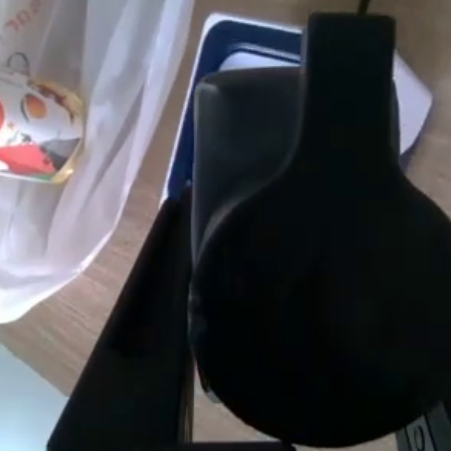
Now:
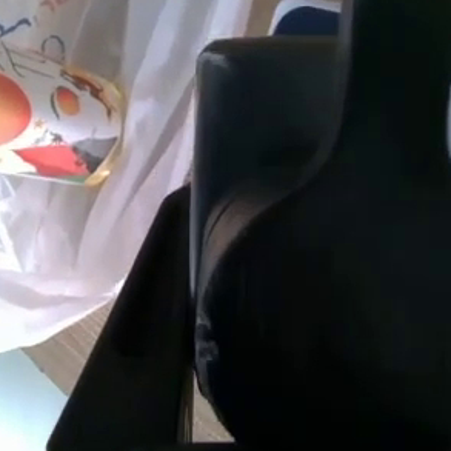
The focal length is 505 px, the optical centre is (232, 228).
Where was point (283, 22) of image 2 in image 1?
[210, 33]
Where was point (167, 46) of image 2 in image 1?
[121, 58]
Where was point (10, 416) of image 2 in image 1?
out of view
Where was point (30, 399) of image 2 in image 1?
out of view
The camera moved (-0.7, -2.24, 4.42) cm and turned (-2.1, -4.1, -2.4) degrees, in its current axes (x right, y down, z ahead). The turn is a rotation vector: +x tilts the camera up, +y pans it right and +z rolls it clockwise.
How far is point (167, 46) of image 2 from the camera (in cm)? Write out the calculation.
Same point in image 1: (121, 58)
Lens distortion: small
Corrected for the turn = (121, 58) rotated by (2.1, 4.1, 2.4) degrees = (165, 36)
Shift in y = 36 - 46 = -10 px
Pixels from centre = 36 - 228 = -192 px
Depth = (focal length * move down - pixels from centre * move ahead) / shift = (505 * (-2.24) - (-192) * 4.42) / (-10) = (-1131.2 - (-848.64)) / (-10) = -282.56 / (-10) = 28.3 cm
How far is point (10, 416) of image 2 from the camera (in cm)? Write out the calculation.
Same point in image 1: out of view, so can't triangulate
Depth ~ 151.6 cm
